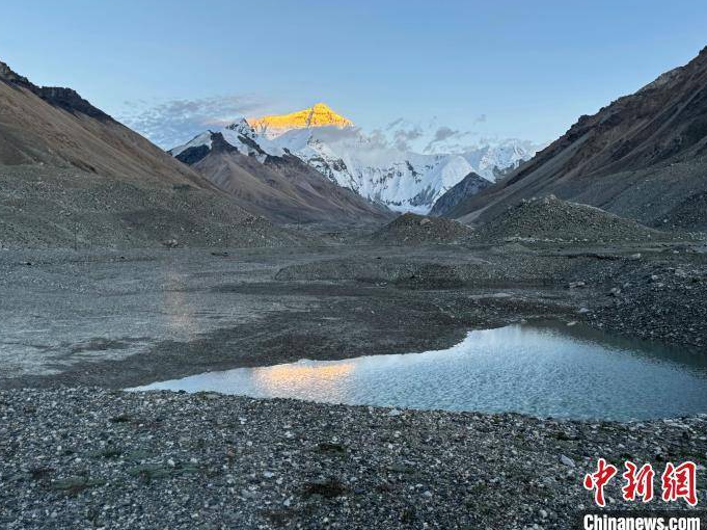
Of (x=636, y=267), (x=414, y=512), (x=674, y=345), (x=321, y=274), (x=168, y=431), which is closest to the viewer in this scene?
(x=414, y=512)

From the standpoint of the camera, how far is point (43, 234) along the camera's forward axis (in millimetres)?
68954

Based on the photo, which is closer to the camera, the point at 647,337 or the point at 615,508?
the point at 615,508

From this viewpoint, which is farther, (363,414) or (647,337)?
(647,337)

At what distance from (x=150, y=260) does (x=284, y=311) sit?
111 feet

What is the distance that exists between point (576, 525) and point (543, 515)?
585 millimetres

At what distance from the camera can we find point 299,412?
1699cm

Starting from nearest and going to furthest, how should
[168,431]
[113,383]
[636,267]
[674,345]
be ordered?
[168,431], [113,383], [674,345], [636,267]

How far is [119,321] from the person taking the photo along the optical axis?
31.5 meters

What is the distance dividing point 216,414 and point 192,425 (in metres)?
1.11

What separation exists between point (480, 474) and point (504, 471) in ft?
2.02

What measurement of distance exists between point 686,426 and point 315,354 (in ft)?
48.6

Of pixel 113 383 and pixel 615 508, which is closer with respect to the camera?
pixel 615 508

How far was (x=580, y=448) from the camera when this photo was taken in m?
14.6

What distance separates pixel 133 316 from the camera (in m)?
33.2

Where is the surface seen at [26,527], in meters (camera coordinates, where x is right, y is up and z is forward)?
(-5.84, -4.69, 10.34)

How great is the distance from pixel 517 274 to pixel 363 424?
39.2 meters

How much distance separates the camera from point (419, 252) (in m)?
74.1

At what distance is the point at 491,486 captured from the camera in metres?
12.0

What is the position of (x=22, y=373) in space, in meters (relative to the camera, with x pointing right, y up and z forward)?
(-12.04, -3.95, 21.01)

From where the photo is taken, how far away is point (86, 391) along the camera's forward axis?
1860 centimetres

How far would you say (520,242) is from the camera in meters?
74.0

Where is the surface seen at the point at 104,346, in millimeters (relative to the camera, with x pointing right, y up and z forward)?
(-11115, -3640, 25772)
